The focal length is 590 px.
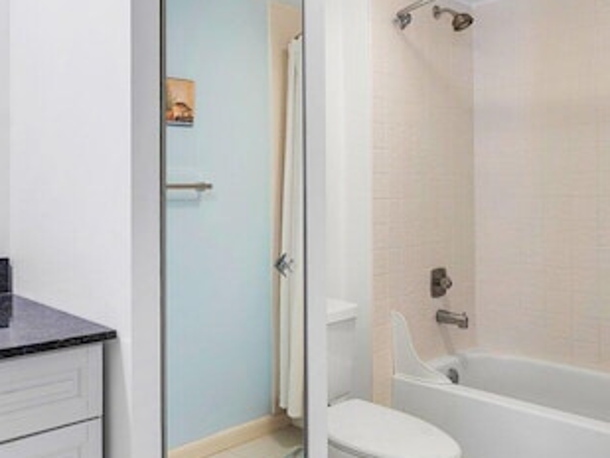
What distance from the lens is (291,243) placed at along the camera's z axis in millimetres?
1737

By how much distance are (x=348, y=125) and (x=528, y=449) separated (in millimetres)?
1592

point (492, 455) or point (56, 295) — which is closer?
point (56, 295)

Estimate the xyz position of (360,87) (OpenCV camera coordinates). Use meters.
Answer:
(0.25, -0.69, 2.99)

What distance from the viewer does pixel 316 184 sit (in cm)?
180

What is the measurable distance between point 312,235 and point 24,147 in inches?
36.6

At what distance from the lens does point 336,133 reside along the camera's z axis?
3041mm

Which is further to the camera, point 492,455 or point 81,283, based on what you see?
point 492,455

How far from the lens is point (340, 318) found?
2.57 m

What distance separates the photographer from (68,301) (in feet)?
5.05

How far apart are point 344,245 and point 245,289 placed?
1.43 metres

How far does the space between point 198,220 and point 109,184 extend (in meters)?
0.25

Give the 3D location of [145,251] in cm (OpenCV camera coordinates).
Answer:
(-38, 5, 136)

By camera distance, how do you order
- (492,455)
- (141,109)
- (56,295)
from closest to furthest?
(141,109)
(56,295)
(492,455)

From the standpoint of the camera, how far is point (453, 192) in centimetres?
346

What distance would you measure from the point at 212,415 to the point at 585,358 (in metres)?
2.37

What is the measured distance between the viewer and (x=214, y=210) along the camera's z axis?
61.1 inches

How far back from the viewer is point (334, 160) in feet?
9.96

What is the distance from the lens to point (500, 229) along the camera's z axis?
11.7ft

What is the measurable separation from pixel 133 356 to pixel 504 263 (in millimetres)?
2653

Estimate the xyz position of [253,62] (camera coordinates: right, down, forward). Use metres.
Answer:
(-0.15, -0.46, 1.65)

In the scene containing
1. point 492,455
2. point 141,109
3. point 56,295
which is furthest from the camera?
point 492,455

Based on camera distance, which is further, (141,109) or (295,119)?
(295,119)
